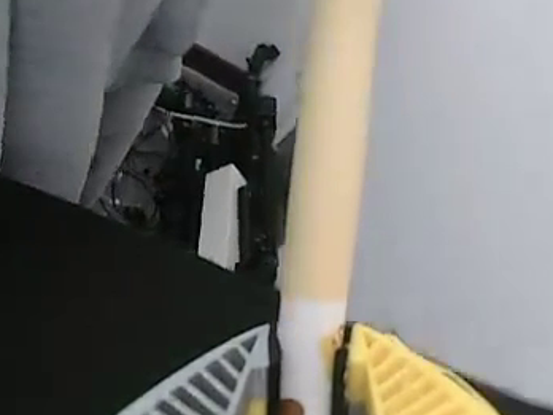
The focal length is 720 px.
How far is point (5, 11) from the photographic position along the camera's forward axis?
0.41m

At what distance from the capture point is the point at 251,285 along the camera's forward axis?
55.4 cm

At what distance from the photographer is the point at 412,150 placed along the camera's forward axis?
0.94 m

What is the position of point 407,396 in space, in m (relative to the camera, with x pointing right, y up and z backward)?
(0.017, -0.025, -0.097)

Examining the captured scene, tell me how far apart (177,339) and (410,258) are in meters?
0.47

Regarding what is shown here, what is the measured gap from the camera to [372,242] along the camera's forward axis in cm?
95.3

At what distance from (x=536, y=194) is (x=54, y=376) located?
554mm

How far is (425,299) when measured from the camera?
2.823ft

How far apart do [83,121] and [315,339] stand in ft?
1.41

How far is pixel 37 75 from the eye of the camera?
0.46 meters

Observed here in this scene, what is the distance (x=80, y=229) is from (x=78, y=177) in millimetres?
77

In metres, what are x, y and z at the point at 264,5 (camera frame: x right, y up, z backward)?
(-0.023, 0.364, -1.280)

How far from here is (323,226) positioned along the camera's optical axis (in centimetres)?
12.1

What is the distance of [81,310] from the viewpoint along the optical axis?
459mm

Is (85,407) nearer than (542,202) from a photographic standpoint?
Yes

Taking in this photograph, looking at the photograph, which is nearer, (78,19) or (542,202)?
(78,19)

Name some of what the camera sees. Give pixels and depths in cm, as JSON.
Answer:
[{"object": "yellow pen", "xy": [334, 80], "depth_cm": 11.9}]
